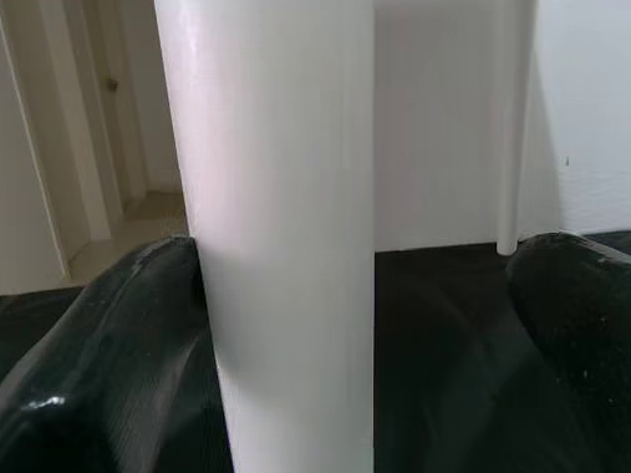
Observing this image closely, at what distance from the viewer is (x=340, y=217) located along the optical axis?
0.09m

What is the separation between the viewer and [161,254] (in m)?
0.08

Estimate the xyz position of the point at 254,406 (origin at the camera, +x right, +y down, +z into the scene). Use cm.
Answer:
(-1.2, 3.4, 10.2)

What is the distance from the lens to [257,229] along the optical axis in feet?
0.28

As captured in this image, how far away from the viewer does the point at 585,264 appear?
7.7 centimetres

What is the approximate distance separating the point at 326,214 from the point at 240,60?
0.096 feet

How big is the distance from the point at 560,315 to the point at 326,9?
62 mm

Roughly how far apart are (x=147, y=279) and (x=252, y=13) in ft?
0.14

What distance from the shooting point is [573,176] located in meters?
0.69

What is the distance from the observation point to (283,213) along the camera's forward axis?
0.09 meters

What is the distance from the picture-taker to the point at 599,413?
0.07 metres

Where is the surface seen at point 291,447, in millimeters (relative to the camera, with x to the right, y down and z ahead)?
(-5, 43, 104)

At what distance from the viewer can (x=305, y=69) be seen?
0.08 metres

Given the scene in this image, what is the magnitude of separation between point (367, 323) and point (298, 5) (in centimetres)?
6.2

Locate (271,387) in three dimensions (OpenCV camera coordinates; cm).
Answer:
(-0.8, 3.0, 9.9)

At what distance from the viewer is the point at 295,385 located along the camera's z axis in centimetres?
9.8

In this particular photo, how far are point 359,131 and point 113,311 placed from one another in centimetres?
5.0

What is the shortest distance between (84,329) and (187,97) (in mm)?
41
